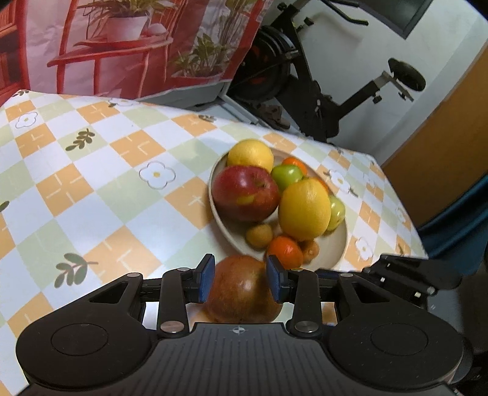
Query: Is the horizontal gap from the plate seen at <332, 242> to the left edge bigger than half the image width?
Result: yes
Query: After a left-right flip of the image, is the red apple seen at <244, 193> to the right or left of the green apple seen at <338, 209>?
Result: right
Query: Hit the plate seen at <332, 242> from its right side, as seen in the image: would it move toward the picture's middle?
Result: yes
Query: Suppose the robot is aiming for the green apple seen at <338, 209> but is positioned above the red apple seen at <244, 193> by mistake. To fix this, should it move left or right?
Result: right
